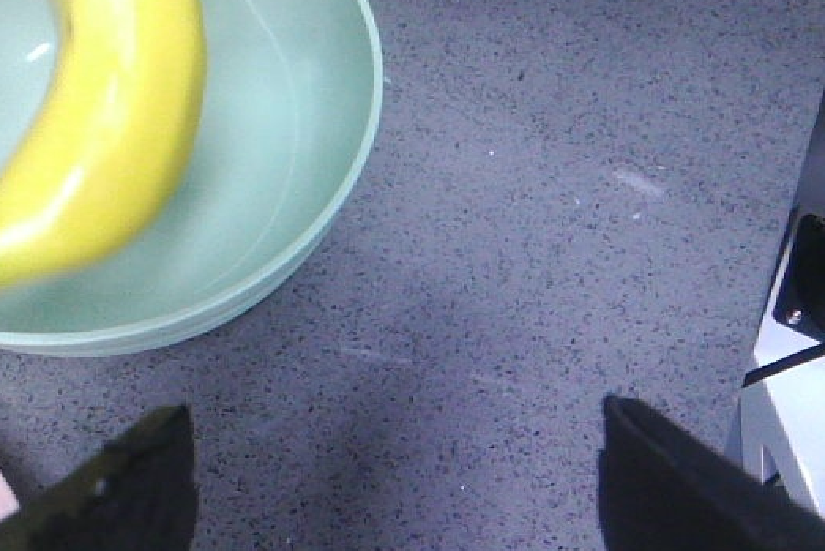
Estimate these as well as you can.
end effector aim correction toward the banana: left by 7.3 centimetres; up by 2.9 centimetres
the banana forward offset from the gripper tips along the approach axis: 9.5 centimetres
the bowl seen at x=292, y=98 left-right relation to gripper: left
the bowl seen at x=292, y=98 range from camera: 32.6 centimetres
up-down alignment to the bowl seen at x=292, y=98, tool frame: up by 2.6 centimetres
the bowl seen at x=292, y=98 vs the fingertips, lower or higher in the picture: higher
